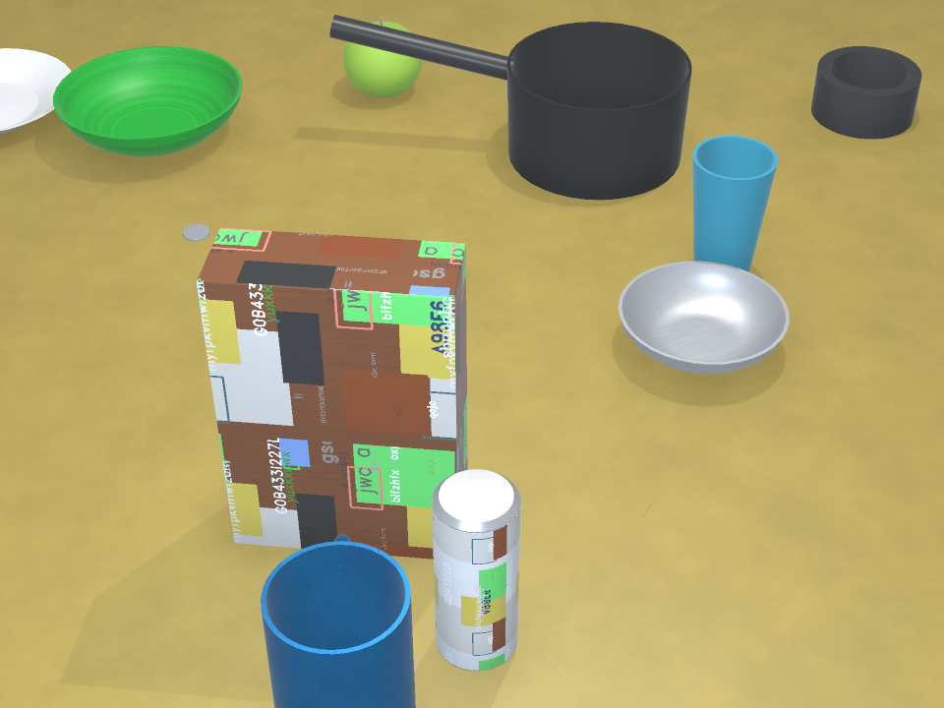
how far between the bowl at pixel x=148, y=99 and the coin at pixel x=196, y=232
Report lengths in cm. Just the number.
24
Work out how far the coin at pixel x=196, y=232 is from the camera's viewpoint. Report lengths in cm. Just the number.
135
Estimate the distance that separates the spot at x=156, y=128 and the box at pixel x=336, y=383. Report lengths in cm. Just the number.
63
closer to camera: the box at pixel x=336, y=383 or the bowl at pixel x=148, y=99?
box
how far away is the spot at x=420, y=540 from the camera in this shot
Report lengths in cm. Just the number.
103
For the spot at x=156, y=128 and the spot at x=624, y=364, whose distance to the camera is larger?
spot at x=156, y=128
